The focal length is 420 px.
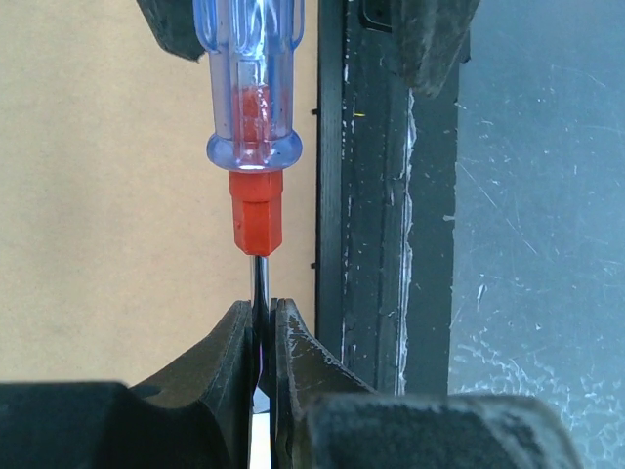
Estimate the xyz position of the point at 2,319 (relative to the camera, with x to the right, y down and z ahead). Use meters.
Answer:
(-0.188, 0.052, 0.241)

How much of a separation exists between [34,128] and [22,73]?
3.5cm

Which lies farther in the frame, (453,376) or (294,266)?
(453,376)

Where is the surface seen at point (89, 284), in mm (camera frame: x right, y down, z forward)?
(-143, 32, 260)

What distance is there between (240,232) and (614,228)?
19.15 inches

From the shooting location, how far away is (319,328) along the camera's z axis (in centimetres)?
31.5

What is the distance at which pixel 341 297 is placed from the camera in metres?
0.326

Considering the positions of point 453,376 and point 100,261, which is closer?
point 100,261

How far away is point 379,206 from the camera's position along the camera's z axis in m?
0.360

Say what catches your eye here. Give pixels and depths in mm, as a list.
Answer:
- blue-handled screwdriver (252,88): 80 mm

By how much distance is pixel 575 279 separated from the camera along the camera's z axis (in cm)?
42.9

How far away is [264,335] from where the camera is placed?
11.3 cm

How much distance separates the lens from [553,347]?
1.358ft

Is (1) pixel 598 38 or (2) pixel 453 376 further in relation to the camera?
(1) pixel 598 38

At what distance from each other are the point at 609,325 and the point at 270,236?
0.475m

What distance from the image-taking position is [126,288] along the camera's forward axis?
0.879 feet

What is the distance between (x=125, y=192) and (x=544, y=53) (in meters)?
0.421

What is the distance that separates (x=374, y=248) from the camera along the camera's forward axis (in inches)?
14.00
